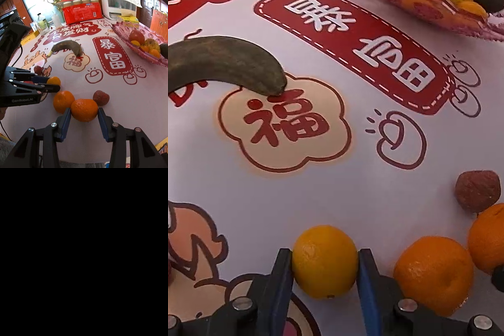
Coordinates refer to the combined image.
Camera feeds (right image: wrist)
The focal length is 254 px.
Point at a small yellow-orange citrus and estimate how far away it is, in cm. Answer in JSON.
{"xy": [324, 267], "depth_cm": 10.5}
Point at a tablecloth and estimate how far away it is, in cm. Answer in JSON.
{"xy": [280, 197], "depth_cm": 14.4}
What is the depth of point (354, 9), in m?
0.216
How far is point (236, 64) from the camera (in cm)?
14.6
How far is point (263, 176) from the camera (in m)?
0.147
